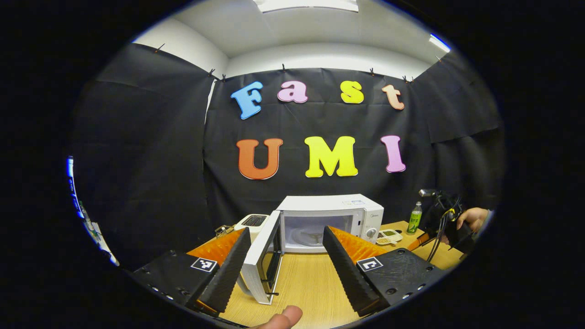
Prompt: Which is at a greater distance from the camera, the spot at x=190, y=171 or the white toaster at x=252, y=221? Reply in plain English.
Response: From the camera's viewpoint, the farther of the spot at x=190, y=171 and the white toaster at x=252, y=221 is the spot at x=190, y=171.

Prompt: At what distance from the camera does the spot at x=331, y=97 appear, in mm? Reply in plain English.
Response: The spot at x=331, y=97 is at a depth of 934 mm.

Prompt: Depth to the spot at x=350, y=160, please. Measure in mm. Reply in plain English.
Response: The estimated depth of the spot at x=350, y=160 from the camera is 891 mm.

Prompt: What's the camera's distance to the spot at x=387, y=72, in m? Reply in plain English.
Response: Seen from the camera, the spot at x=387, y=72 lies at a depth of 0.892 m.

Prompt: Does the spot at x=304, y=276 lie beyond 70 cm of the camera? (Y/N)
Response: N.

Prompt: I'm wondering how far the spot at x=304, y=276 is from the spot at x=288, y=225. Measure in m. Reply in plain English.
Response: The distance from the spot at x=288, y=225 to the spot at x=304, y=276 is 0.255 m.

